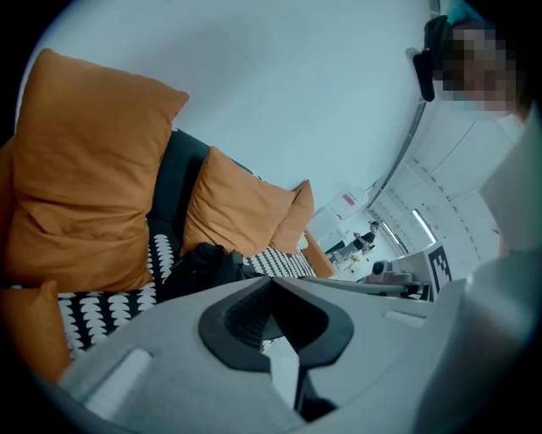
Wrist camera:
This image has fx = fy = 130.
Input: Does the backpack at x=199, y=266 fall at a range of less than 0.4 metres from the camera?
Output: Yes
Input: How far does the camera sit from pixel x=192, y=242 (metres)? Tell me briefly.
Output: From where the picture was taken, pixel x=192, y=242 is about 0.372 metres away.
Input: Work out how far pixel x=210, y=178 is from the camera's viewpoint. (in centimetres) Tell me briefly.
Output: Pixel x=210, y=178 is at a depth of 32.3 centimetres.
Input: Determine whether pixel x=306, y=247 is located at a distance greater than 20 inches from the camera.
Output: Yes
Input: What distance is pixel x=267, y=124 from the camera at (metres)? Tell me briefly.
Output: Pixel x=267, y=124 appears at a camera distance of 0.439 metres.
